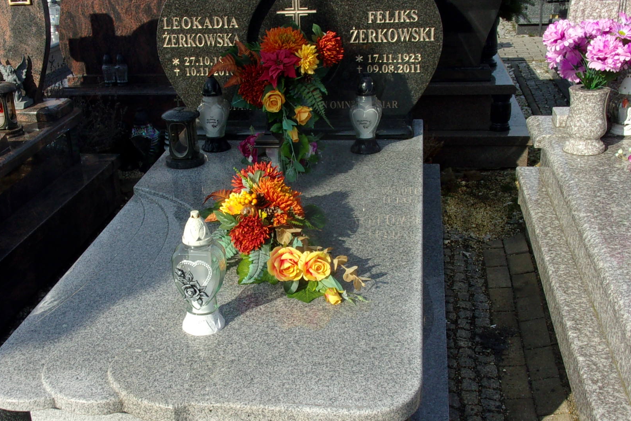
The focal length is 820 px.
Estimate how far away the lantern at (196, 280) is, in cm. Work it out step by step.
Edges: (198, 210), (198, 335)
Physical size ≈ 34.5 cm
Apparent size = 335 - 210 = 125 px
Depth = focal length · physical size / apparent size = 820 · 34.5 / 125 = 226.3 cm
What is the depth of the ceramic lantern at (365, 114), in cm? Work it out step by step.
Edges: (366, 74), (366, 154)
Physical size ≈ 35.8 cm
Apparent size = 154 - 74 = 80 px
Depth = focal length · physical size / apparent size = 820 · 35.8 / 80 = 366.9 cm
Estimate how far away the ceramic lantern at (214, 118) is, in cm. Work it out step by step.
Edges: (212, 75), (213, 152)
Physical size ≈ 34.7 cm
Apparent size = √((213 - 212)² + (152 - 75)²) = 77 px
Depth = focal length · physical size / apparent size = 820 · 34.7 / 77 = 369.5 cm
